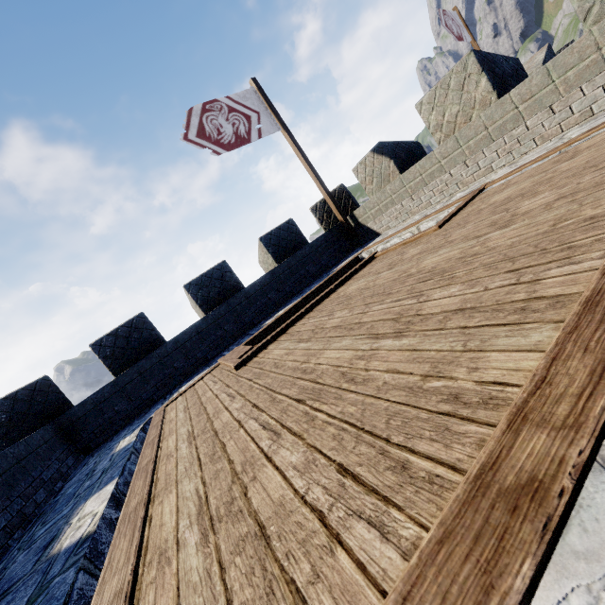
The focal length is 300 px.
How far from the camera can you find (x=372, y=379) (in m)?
1.71

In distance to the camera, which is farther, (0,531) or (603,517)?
(0,531)

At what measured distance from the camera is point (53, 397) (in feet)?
22.4

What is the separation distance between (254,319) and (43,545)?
5871 millimetres

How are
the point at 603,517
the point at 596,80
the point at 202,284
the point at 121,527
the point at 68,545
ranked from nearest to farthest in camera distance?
the point at 603,517, the point at 121,527, the point at 68,545, the point at 596,80, the point at 202,284

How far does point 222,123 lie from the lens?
8.13 metres

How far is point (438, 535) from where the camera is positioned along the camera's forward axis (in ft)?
2.44

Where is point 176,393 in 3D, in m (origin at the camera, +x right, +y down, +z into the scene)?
(-2.65, 1.92, 6.35)

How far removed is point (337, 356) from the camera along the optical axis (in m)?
2.36

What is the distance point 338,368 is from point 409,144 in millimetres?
7644

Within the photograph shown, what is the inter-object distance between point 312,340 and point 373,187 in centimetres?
653

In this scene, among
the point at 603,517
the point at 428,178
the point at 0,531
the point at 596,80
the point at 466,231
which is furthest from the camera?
the point at 428,178

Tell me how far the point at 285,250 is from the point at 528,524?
349 inches

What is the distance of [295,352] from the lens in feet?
10.8

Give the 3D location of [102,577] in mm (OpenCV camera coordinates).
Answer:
(-1042, 1431, 1576)

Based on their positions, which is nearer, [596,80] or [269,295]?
[596,80]

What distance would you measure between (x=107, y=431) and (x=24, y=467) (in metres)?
2.06

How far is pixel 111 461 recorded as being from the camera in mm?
4320

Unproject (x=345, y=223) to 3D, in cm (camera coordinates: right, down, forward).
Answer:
(132, -242, 927)

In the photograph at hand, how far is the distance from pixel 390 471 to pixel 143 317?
25.4 ft

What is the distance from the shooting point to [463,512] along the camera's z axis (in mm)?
754

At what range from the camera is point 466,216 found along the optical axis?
3918mm

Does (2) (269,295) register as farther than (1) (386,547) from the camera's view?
Yes
